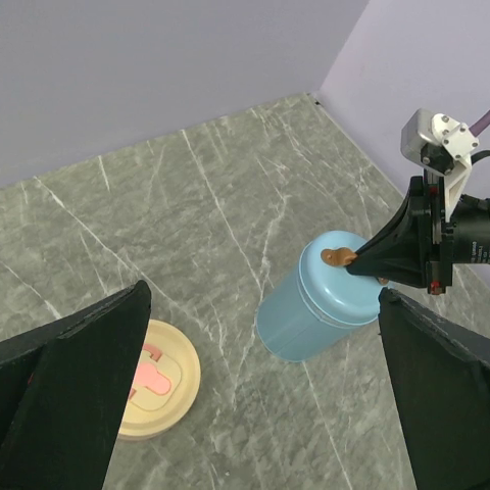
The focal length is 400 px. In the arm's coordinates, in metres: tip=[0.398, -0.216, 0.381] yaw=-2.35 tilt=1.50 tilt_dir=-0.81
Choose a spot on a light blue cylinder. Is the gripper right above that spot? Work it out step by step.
Light blue cylinder: pixel (320, 303)
Going straight down, the gripper lands at: (157, 434)
Error right in the picture ≈ 0.131 m
Error up in the picture ≈ 0.119 m
Picture right, in the arm's axes = (cos(yaw), sin(yaw)) = (cos(-2.35), sin(-2.35)) = (-0.703, -0.711)
Picture up, in the arm's axes = (-sin(yaw), cos(yaw)) = (0.711, -0.703)
Move = error right × picture right + error up × picture up = 0.131 × (-0.703, -0.711) + 0.119 × (0.711, -0.703) = (-0.007, -0.177) m
Target = tip + move = (0.398, -0.216) + (-0.007, -0.177) = (0.391, -0.393) m
Distance to move = √((-0.007)² + (-0.177)²) = 0.177 m
Lined up (within 0.02 m)? 0.177 ≥ 0.02, so no
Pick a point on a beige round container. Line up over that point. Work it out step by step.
Beige round container: pixel (168, 373)
Going straight down, the gripper lands at: (157, 434)
Error right in the picture ≈ 0.000 m
Error up in the picture ≈ 0.058 m
Picture right, in the arm's axes = (cos(yaw), sin(yaw)) = (cos(-2.35), sin(-2.35)) = (-0.703, -0.711)
Picture up, in the arm's axes = (-sin(yaw), cos(yaw)) = (0.711, -0.703)
Move = error right × picture right + error up × picture up = 0.000 × (-0.703, -0.711) + 0.058 × (0.711, -0.703) = (0.041, -0.041) m
Target = tip + move = (0.398, -0.216) + (0.041, -0.041) = (0.439, -0.257) m
Distance to move = √(0.041² + (-0.041)²) = 0.058 m
Lined up to begin with (within 0.02 m)? 0.058 ≥ 0.02, so no
